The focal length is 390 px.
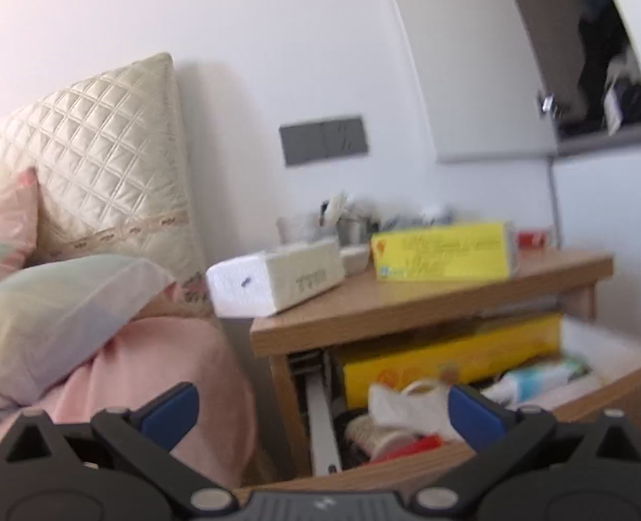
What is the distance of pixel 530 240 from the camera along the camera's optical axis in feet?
1.581

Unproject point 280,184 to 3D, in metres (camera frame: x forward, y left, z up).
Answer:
(0.745, 0.079, 0.150)

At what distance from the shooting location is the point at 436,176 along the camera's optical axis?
0.781 m

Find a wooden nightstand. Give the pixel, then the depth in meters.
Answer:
(433, 303), 0.323 meters

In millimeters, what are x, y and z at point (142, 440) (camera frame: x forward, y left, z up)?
(73, 40, -39)

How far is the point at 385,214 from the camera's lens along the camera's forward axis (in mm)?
776

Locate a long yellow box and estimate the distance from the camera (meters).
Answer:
(450, 356), 0.359 meters

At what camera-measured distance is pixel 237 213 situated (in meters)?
0.738

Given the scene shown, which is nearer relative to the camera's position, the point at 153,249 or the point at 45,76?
the point at 153,249

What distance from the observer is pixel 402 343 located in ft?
1.210

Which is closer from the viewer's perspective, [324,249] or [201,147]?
[324,249]

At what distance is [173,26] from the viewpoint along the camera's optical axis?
68.2 cm

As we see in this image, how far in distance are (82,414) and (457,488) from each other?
26.2cm

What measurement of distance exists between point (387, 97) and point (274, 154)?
26.9 centimetres

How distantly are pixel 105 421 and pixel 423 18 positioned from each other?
36.27 inches

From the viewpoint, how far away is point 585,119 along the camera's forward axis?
0.711 meters

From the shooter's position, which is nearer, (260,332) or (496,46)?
(260,332)

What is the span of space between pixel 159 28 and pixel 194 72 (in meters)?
0.154

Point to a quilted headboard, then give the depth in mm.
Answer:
(112, 158), 570 mm

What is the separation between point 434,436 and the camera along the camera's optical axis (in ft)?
0.931

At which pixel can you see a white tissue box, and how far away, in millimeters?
(279,278), 357 millimeters
